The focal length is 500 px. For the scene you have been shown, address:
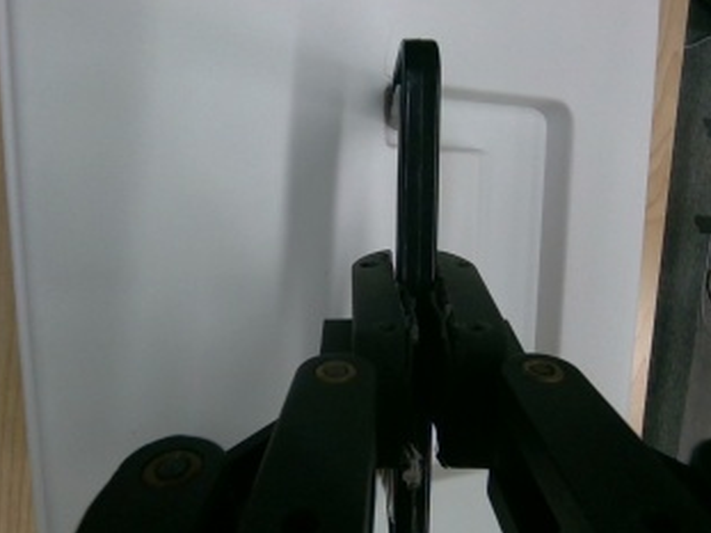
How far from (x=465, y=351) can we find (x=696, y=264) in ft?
4.765

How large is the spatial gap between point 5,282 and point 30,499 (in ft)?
0.348

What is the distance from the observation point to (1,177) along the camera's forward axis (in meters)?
0.226

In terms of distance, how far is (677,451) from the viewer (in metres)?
1.287

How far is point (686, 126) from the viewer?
119.4 centimetres

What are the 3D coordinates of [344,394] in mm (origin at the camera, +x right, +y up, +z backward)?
(-2, -18, -69)

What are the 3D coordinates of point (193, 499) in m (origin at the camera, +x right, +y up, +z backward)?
(-0.018, -0.026, -0.055)

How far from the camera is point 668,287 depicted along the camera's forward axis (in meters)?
1.219

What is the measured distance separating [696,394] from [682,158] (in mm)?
622

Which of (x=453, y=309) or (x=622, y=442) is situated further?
(x=453, y=309)

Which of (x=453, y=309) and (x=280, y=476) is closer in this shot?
(x=280, y=476)

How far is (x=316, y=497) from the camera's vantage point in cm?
5.2

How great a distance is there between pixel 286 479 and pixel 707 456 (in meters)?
0.051

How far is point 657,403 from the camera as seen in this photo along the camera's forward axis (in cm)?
123.8

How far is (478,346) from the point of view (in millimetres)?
78

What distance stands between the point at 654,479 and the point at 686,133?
56.37 inches

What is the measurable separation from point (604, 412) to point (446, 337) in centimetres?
2.6

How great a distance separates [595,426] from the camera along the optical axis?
61mm

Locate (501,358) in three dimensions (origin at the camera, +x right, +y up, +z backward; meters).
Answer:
(0.023, -0.015, -0.078)

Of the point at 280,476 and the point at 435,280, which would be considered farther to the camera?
the point at 435,280

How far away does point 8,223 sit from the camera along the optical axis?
0.228 m
